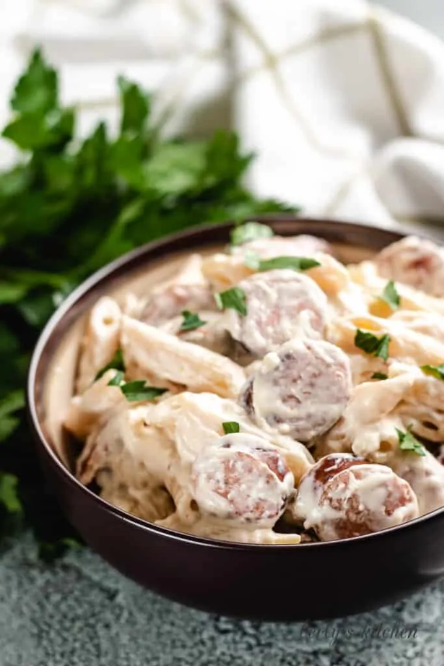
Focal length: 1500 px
Question: How far does the sliced sausage seen at (352, 497) sit from point (262, 480)? (in cm)
Answer: 2.8

Question: From where this photo was taken, how far away is the sliced sausage seen at (352, 497)? (in cm)
Answer: 44.9

Question: Give the depth of point (413, 496) relative to the camera. (in cm)
Answer: 45.5

Question: Measure how far point (416, 309) and point (249, 542) are from each other. (in cm)
Answer: 10.9

Question: Report the depth value at point (249, 542). (in cm)
Answer: 45.3

Question: Give the depth of point (262, 480) relative to the camera. (in cm)
Answer: 45.3

